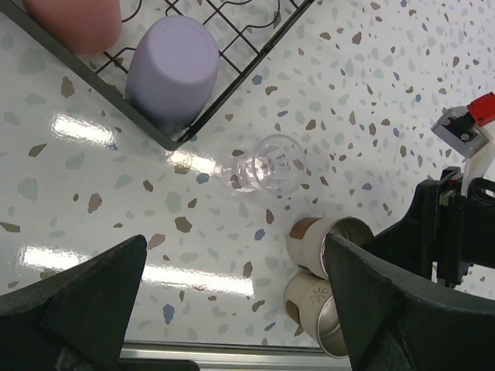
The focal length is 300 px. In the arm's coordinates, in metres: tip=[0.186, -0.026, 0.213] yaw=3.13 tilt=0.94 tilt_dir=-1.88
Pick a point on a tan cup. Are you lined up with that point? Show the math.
Tan cup: pixel (308, 297)
Spot straight below the gripper: (174, 215)
Offset right in the image ≈ 0.141 m
Offset up in the image ≈ -0.091 m
Image right, in the arm's axes = (cos(yaw), sin(yaw)) = (cos(3.13), sin(3.13)) = (-1.000, 0.012)
Image up, in the arm's axes = (-sin(yaw), cos(yaw)) = (-0.012, -1.000)
Move = offset right × image right + offset up × image up = 0.141 × (-1.000, 0.012) + (-0.091) × (-0.012, -1.000) = (-0.140, 0.093) m
Goal = tip + move = (0.186, -0.026) + (-0.140, 0.093) = (0.046, 0.067) m
Length of the move = √((-0.140)² + 0.093²) = 0.168 m
Lined up (within 0.02 m)? 0.168 ≥ 0.02, so no
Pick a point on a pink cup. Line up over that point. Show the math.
Pink cup: pixel (87, 26)
Spot straight below the gripper: (174, 215)
Offset right in the image ≈ -0.085 m
Offset up in the image ≈ 0.160 m
Image right, in the arm's axes = (cos(yaw), sin(yaw)) = (cos(3.13), sin(3.13)) = (-1.000, 0.012)
Image up, in the arm's axes = (-sin(yaw), cos(yaw)) = (-0.012, -1.000)
Move = offset right × image right + offset up × image up = -0.085 × (-1.000, 0.012) + 0.160 × (-0.012, -1.000) = (0.083, -0.161) m
Goal = tip + move = (0.186, -0.026) + (0.083, -0.161) = (0.269, -0.187) m
Length of the move = √(0.083² + (-0.161)²) = 0.181 m
Lined up already (within 0.02 m)? 0.181 ≥ 0.02, so no
